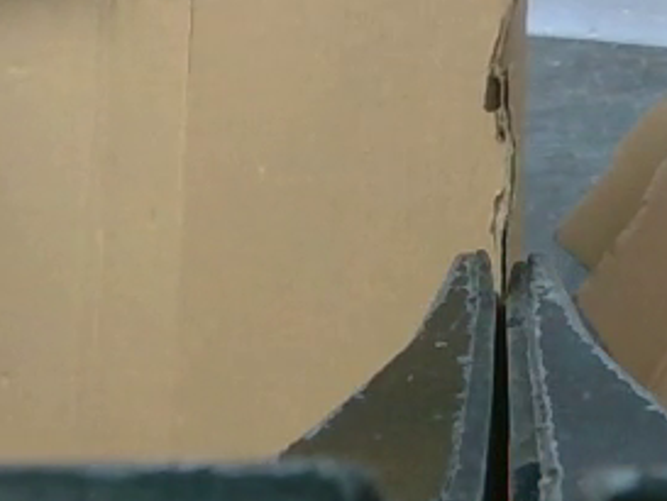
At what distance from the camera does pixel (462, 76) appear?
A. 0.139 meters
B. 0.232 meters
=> B
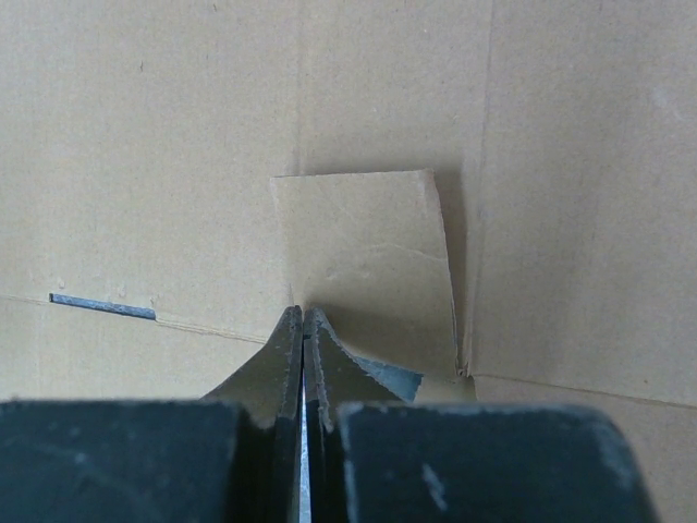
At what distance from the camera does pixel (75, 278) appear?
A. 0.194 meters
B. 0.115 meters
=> A
